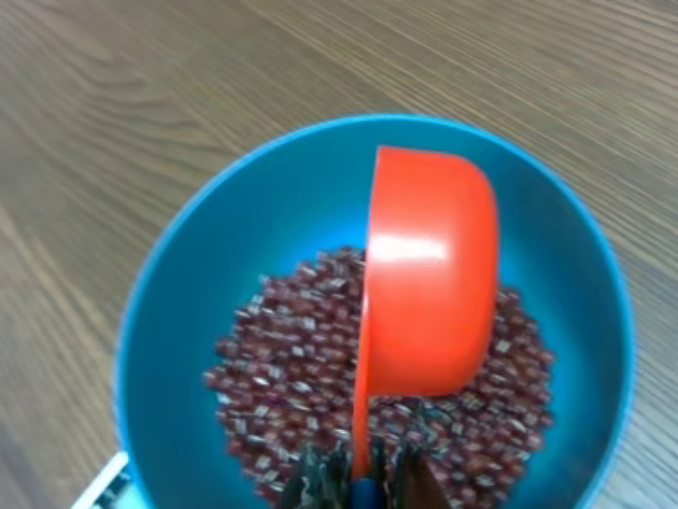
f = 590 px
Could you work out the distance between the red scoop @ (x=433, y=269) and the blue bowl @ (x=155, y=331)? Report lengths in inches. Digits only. 5.4
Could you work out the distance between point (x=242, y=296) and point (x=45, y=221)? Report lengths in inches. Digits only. 7.6
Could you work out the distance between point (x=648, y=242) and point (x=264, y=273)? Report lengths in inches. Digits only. 7.4
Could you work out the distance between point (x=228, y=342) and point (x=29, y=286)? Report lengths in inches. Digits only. 7.1
